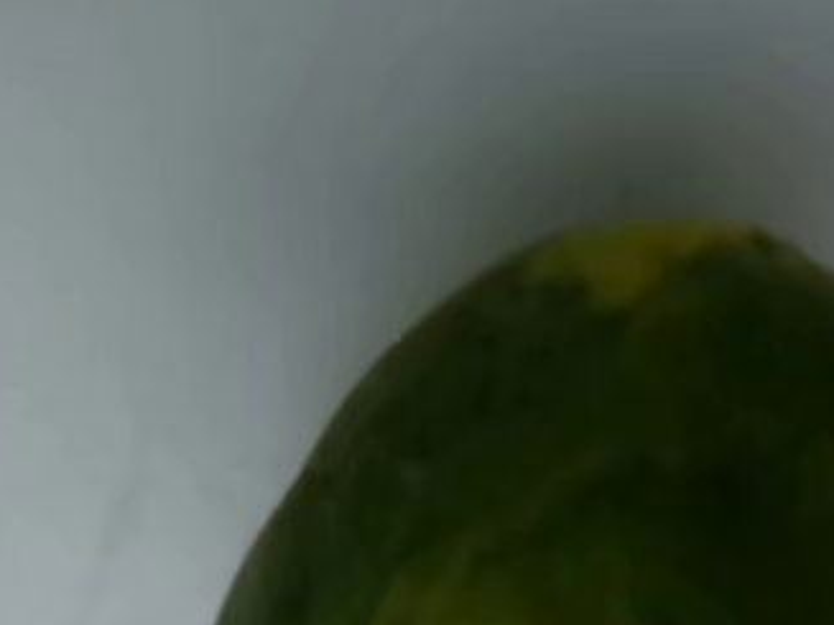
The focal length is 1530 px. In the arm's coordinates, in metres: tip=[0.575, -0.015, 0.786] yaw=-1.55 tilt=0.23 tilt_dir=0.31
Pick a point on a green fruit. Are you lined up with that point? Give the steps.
Green fruit: at (618, 508)
Going straight down, the gripper lands at: (462, 446)
Offset right in the image ≈ 0.014 m
Offset up in the image ≈ -0.003 m
Image right, in the arm's axes = (cos(yaw), sin(yaw)) = (cos(-1.55), sin(-1.55)) = (0.021, -1.000)
Image up, in the arm's axes = (-sin(yaw), cos(yaw)) = (1.000, 0.021)
Move = offset right × image right + offset up × image up = 0.014 × (0.021, -1.000) + (-0.003) × (1.000, 0.021) = (-0.003, -0.014) m
New position = tip + move = (0.575, -0.015) + (-0.003, -0.014) = (0.572, -0.029) m
Length of the move = √((-0.003)² + (-0.014)²) = 0.014 m
Lined up (within 0.02 m)? 0.014 < 0.02, so yes
